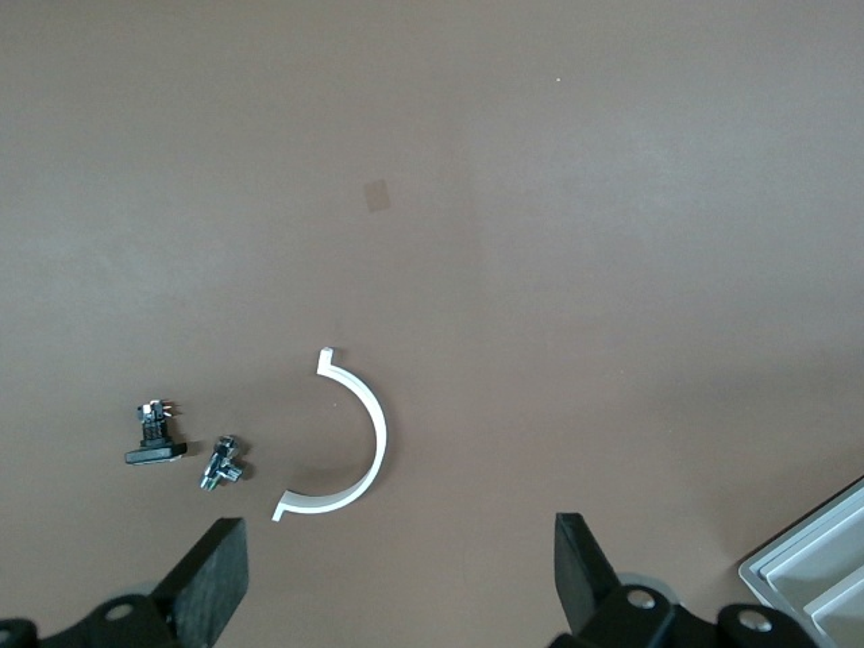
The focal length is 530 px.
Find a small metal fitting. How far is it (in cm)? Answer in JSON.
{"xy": [220, 469], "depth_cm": 55.8}
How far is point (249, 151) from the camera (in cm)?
53.7
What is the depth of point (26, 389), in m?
0.570
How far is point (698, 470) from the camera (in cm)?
56.3
